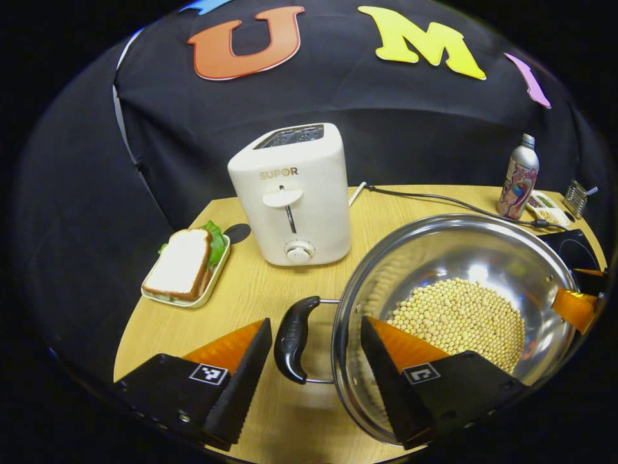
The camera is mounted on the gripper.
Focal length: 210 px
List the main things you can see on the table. toaster, sandwich, pot of beans, bottle
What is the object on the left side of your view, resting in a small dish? a sandwich
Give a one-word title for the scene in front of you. Kitchen
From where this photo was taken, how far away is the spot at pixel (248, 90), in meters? around 0.356 metres
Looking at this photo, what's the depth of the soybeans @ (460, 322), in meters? around 0.141 metres
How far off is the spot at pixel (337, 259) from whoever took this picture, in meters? around 0.258 metres
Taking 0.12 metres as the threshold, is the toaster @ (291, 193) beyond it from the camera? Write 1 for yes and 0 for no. 1
